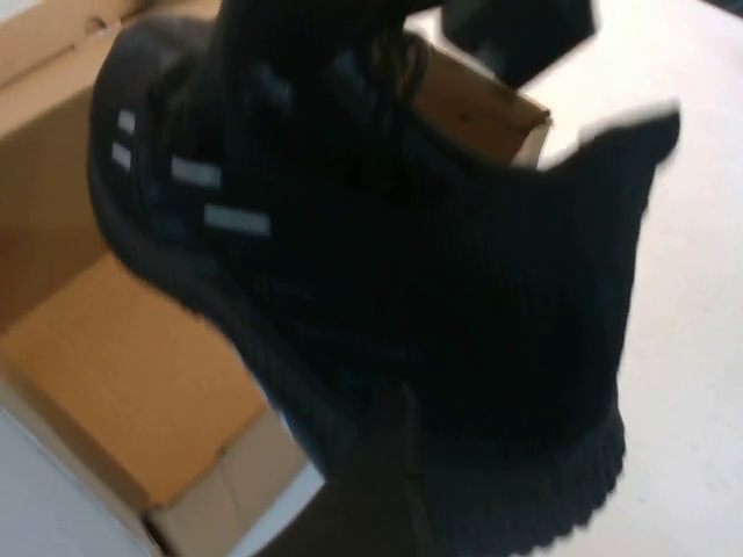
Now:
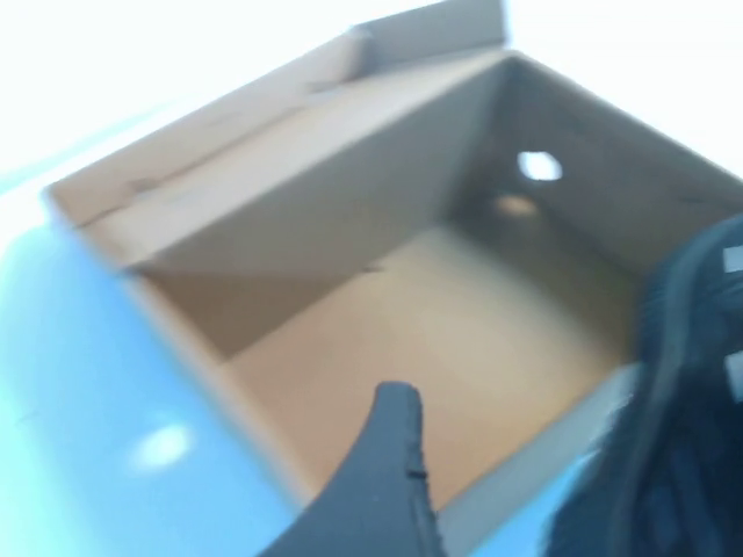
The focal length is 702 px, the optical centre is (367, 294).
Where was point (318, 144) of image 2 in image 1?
[80, 79]
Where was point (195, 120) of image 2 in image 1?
out of view
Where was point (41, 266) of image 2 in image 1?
out of view
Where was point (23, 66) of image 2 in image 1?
out of view
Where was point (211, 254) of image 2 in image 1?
out of view
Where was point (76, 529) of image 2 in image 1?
out of view
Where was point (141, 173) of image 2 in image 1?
out of view
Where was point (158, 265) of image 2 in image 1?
out of view
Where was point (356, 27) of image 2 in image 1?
out of view
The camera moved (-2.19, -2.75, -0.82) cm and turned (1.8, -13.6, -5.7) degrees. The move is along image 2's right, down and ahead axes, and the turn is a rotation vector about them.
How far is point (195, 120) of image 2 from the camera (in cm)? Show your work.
In image 1: out of view, so can't triangulate
Depth ~ 59.6 cm
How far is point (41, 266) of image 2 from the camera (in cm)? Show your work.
In image 1: out of view, so can't triangulate
Depth ~ 57.8 cm
